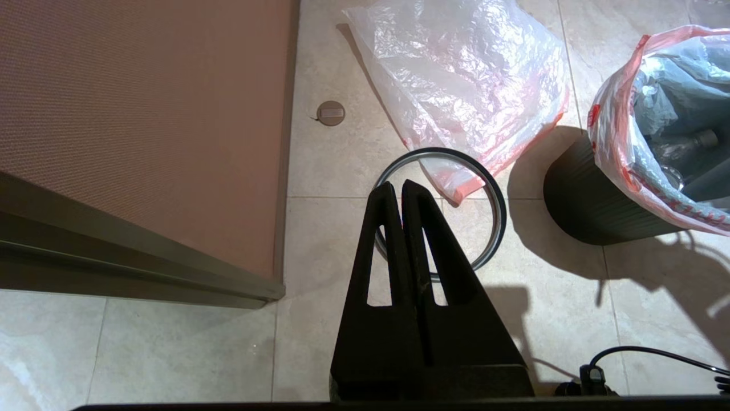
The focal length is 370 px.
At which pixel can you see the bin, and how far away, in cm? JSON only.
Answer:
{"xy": [587, 200], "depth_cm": 60.4}

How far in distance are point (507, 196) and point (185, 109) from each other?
2.063 feet

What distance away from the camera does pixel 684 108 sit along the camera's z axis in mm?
552

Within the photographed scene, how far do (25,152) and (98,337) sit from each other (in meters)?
0.655

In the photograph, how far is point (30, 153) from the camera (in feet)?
0.509

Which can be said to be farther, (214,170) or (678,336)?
(678,336)

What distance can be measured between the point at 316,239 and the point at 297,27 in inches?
19.33

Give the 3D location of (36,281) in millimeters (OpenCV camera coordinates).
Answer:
(-173, 38, 194)

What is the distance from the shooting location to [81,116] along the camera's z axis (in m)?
0.180

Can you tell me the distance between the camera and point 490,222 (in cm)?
72.5

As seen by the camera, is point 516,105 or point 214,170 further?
point 516,105

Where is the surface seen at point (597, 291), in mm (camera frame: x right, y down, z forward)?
(440, 154, 691)

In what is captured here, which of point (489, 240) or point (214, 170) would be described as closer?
point (214, 170)

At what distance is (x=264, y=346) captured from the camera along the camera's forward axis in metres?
0.658

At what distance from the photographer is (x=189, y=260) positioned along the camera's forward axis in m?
0.270

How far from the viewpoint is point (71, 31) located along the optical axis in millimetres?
174

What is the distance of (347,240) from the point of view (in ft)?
2.332

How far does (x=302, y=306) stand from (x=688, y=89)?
696 millimetres
